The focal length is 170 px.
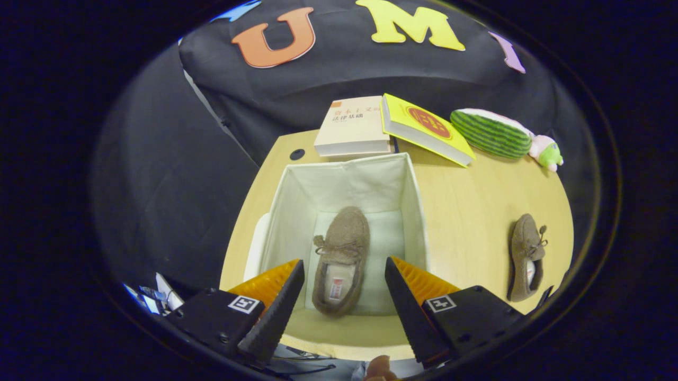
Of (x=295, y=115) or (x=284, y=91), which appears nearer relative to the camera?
(x=284, y=91)

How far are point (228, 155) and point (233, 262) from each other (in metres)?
0.621

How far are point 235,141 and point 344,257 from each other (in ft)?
2.766

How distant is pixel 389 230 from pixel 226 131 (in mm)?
879

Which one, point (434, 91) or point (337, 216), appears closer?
point (337, 216)

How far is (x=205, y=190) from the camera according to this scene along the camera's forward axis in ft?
1.986

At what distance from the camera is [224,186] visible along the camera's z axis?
707mm

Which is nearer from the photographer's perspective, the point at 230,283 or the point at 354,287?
the point at 354,287

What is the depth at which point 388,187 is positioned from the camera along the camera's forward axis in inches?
10.95

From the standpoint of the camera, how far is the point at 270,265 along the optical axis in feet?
0.586

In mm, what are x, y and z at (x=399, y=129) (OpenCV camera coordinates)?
(114, -148, 313)

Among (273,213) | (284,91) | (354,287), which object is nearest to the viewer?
(273,213)

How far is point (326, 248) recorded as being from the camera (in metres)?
0.299

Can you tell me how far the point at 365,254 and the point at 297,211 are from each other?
148 mm

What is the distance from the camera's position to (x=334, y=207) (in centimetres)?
34.8

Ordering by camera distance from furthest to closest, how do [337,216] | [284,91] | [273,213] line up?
[284,91]
[337,216]
[273,213]

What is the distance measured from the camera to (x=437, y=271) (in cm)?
25.0

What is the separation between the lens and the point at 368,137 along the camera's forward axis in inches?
12.93

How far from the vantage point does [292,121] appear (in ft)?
2.100

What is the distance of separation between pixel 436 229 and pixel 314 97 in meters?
0.625

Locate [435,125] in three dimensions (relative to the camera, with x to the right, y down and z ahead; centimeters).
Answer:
(23.6, -19.8, 35.9)

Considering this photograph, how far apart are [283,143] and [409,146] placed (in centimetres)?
48.0

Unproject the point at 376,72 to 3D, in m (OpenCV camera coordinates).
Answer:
(0.112, -0.470, 0.426)
